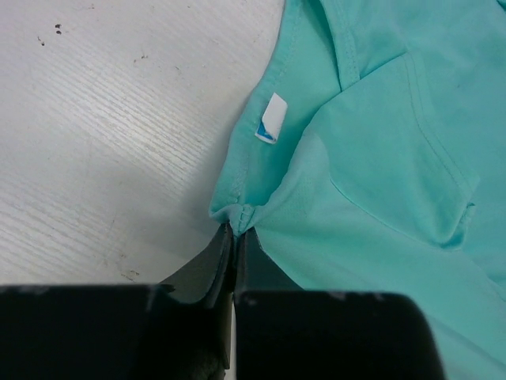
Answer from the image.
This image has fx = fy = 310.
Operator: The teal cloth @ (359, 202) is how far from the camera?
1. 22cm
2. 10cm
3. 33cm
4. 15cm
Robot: 1. 22cm
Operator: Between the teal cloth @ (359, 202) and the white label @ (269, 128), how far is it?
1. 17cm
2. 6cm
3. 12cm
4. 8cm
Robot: 4. 8cm
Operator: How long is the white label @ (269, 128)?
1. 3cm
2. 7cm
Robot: 1. 3cm
